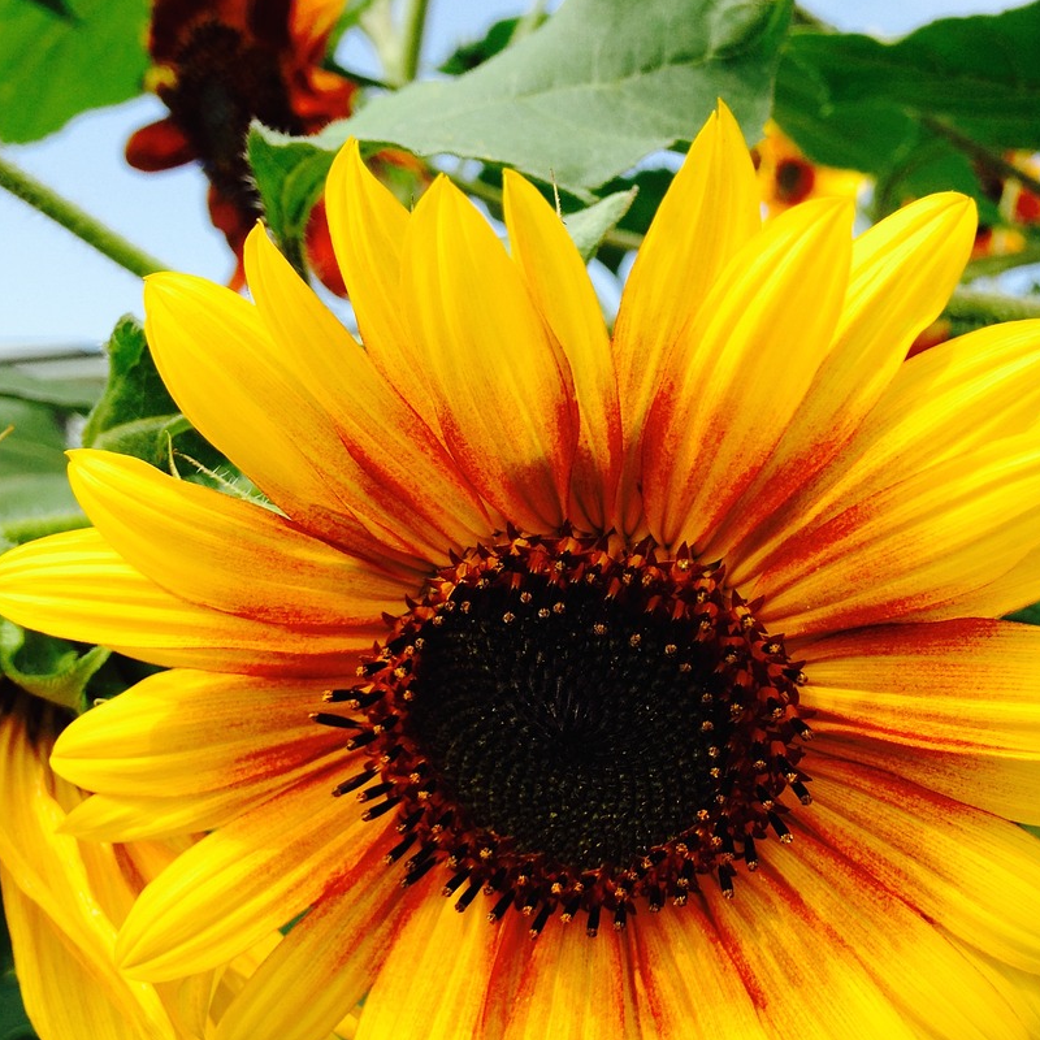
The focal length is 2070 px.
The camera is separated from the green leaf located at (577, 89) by 34.4 cm.
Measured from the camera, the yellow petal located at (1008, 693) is 27.9 cm away.
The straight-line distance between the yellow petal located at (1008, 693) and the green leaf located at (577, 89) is 13.4 cm.
